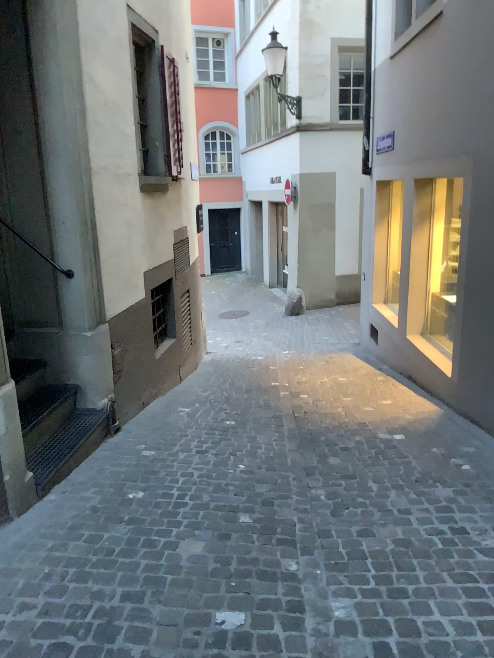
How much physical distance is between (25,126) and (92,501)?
97.5 inches

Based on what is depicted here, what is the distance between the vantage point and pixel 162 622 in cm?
201

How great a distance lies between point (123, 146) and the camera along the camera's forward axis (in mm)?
4430

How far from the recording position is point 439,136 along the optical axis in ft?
15.7

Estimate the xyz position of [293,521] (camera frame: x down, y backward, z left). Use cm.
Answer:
(103, -282, -24)

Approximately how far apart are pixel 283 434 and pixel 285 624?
231 cm

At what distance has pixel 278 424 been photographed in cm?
461

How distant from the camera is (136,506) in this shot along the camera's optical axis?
2.92 m

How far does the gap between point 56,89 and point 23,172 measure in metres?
0.60

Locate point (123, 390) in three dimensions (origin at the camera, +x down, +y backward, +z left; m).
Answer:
(0.59, -4.68, 1.05)

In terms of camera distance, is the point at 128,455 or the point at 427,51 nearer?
the point at 128,455

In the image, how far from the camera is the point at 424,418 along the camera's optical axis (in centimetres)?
452

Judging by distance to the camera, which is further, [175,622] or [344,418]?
[344,418]

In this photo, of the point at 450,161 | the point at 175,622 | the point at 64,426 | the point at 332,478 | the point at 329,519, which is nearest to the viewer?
the point at 175,622

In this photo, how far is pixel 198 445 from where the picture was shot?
3975mm

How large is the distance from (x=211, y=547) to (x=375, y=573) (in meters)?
0.74

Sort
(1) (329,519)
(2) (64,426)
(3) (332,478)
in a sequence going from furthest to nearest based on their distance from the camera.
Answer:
(2) (64,426), (3) (332,478), (1) (329,519)

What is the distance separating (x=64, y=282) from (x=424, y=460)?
8.93 feet

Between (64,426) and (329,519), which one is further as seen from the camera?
(64,426)

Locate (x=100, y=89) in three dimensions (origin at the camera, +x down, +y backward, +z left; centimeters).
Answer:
(-167, -394, 105)

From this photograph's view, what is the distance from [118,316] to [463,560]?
10.3 feet

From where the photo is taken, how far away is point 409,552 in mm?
2482

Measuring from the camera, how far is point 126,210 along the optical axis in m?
4.48
